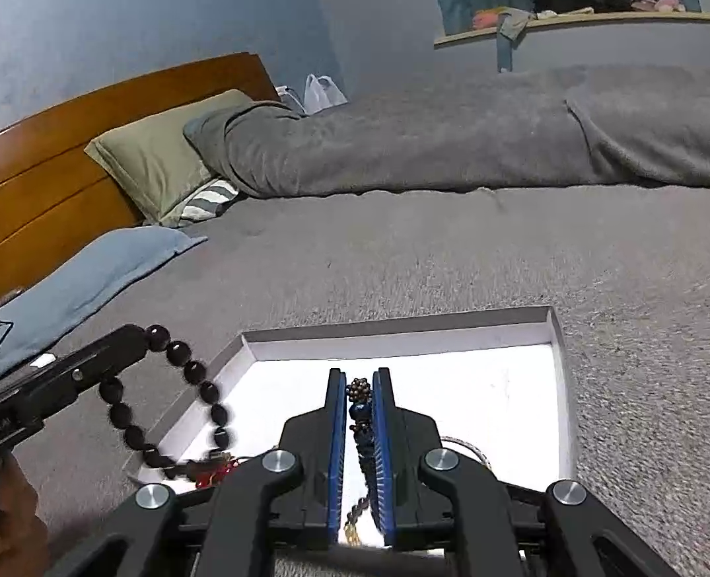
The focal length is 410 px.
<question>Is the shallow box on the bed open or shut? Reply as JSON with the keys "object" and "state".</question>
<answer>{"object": "shallow box", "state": "open"}</answer>
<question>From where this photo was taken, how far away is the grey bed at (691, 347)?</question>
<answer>22.1 cm</answer>
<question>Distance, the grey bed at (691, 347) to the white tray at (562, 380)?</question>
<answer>11.6 cm</answer>
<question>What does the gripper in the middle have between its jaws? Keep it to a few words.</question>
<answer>A dark beaded strand</answer>
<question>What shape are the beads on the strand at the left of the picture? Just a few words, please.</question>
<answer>Round, like little balls</answer>
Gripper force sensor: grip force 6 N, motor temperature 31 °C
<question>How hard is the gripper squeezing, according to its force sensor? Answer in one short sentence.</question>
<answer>The grip force reads 6 N.</answer>
